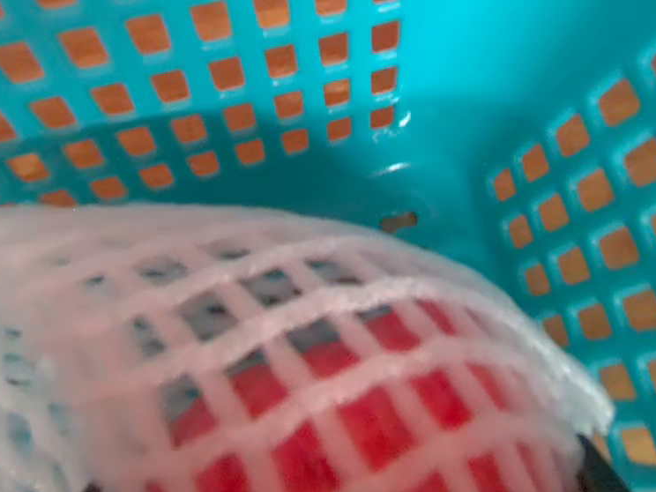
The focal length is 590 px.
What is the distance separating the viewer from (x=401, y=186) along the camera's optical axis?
15.4cm

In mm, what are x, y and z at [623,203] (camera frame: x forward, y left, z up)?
(110, -57, 8)

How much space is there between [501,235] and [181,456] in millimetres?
100

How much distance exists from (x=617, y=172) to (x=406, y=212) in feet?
0.188

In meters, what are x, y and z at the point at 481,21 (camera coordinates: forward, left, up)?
(0.113, -0.032, 0.043)

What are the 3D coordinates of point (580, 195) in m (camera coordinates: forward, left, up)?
(0.123, -0.054, 0.011)

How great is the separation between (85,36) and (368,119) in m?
0.063

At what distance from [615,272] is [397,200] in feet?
0.181

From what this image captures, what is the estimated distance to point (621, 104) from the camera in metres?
0.107

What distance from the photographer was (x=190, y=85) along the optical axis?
0.115 meters

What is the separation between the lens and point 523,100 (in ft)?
0.415

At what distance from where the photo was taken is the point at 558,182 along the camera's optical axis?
4.98 inches

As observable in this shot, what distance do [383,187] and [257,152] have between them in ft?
0.116

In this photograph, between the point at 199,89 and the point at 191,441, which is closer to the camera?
the point at 191,441

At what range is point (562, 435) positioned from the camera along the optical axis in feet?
0.256

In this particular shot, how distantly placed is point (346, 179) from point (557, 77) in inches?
2.30

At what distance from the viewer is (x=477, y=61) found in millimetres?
123

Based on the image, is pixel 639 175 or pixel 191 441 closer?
pixel 191 441

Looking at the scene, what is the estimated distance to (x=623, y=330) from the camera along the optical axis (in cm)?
12.4

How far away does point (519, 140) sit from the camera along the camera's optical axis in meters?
0.134
